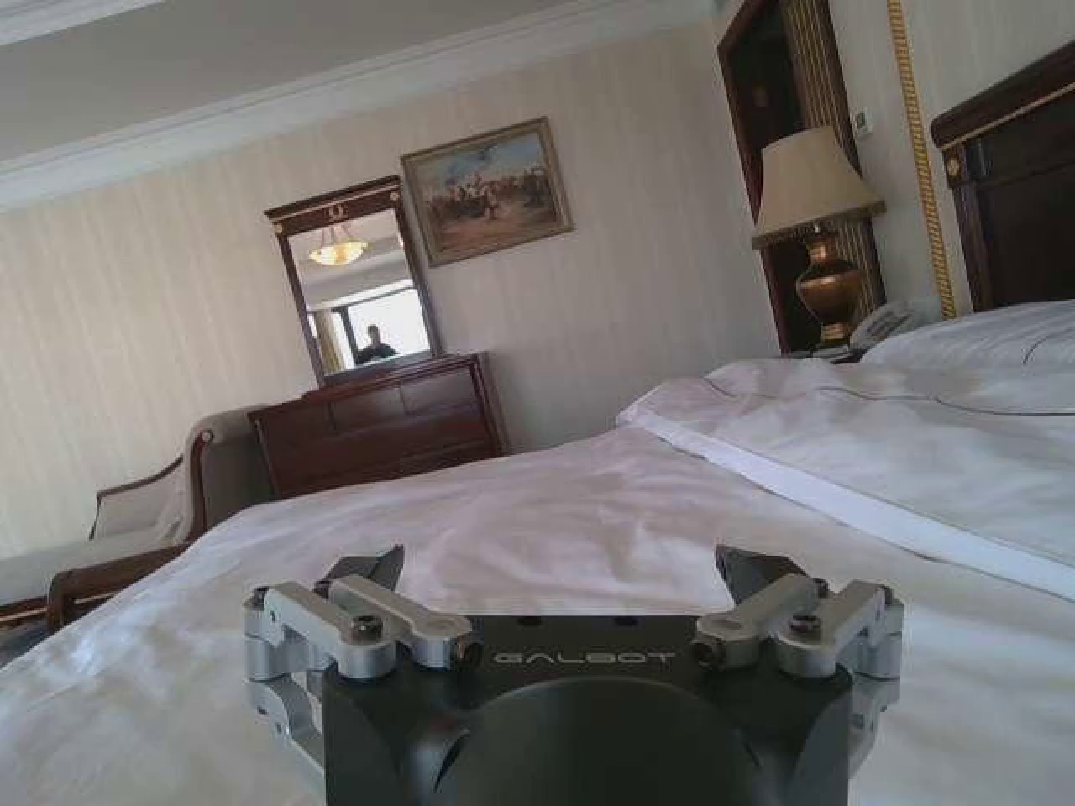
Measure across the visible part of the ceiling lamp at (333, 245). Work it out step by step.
True size ≈ 22.2 cm
Edge pixels: (320, 238), (357, 259)
Size in the image = sqrt((357 - 320)^2 + (259 - 238)^2) = 43 px
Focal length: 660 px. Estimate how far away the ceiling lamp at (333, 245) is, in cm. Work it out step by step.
Depth = focal length * true size / size in the image = 660 * 22.2 / 43 = 340.7 cm
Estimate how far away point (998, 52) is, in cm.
155.0
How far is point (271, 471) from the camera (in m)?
3.184
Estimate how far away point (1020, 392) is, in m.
0.687
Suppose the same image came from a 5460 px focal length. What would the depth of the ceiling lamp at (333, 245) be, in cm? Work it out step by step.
Depth = focal length * true size / size in the image = 5460 * 22.2 / 43 = 2818.9 cm
